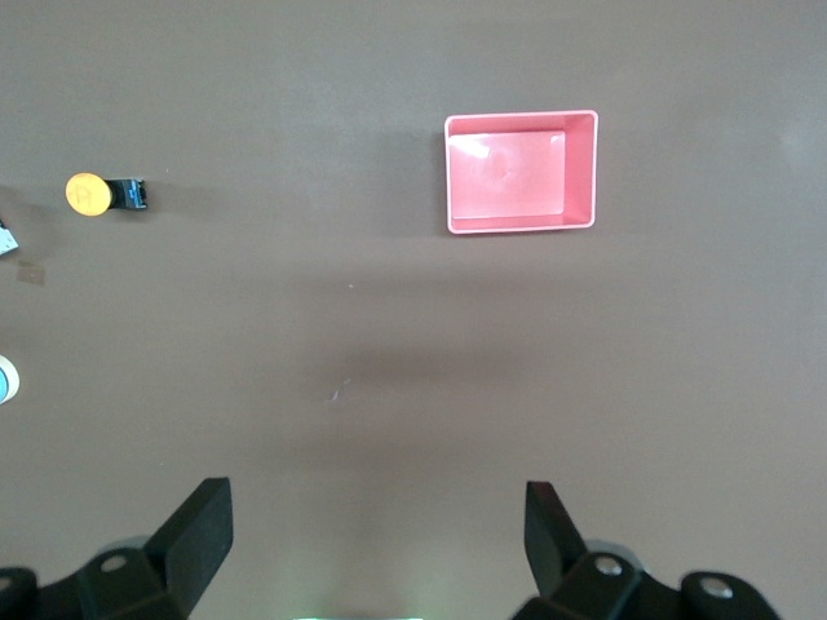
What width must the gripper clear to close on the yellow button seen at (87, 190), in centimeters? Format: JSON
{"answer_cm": 4.0}

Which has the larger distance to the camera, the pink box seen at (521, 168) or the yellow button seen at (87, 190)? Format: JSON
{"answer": "pink box"}

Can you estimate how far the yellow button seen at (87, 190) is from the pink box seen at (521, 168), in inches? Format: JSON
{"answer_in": 16.8}

